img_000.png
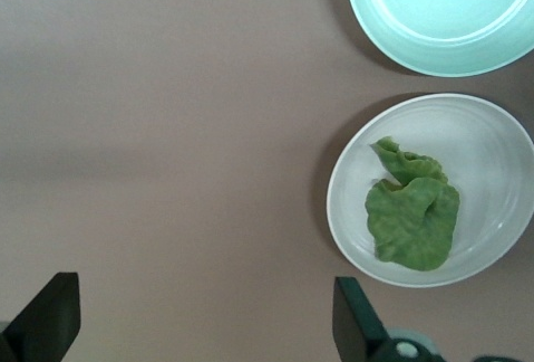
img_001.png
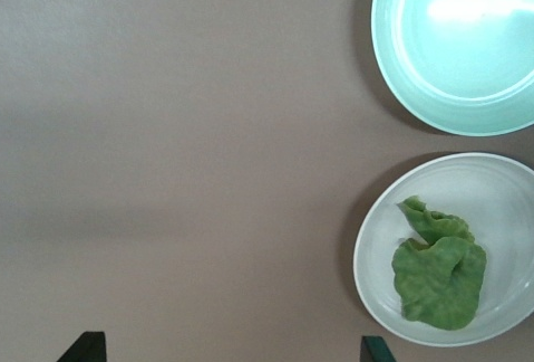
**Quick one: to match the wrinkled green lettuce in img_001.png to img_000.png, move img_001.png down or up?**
up

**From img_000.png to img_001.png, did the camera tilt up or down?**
up

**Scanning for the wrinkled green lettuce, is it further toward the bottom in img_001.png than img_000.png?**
yes

